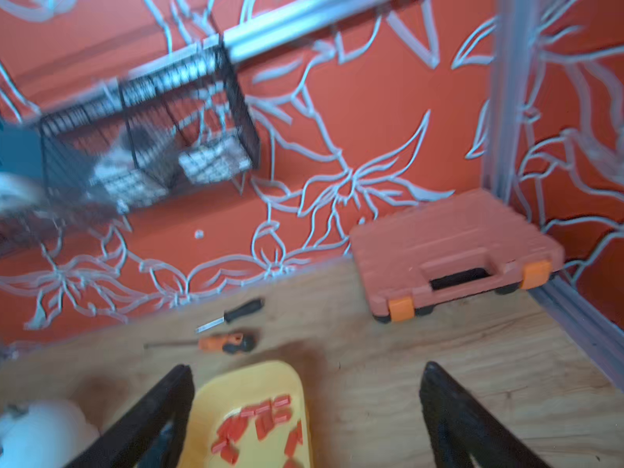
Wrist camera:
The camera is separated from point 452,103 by 47.0cm.
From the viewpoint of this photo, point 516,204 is 47.1cm away.
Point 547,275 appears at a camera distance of 37.3cm.
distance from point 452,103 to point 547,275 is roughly 29.9cm
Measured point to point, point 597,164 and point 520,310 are 19.3cm apart.
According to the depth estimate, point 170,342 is 52.4cm from the camera.
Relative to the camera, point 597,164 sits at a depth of 31.9cm.
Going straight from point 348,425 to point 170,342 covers 38.2cm.
